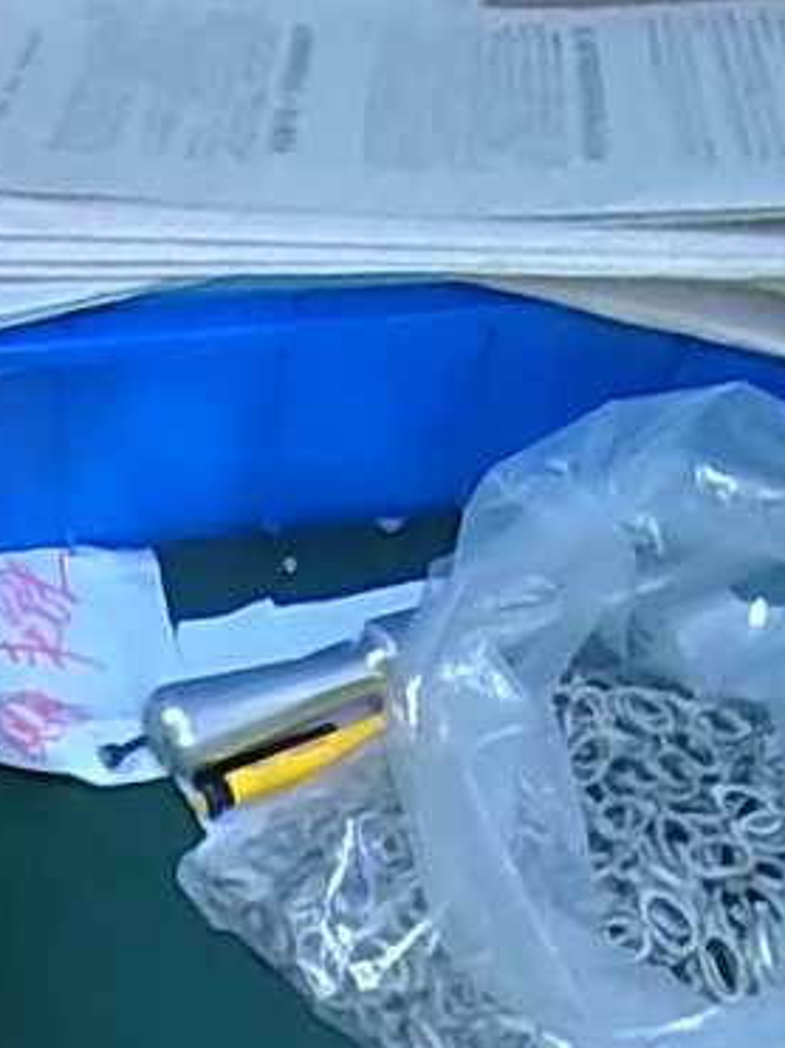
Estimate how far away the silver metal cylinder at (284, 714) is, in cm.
39.5
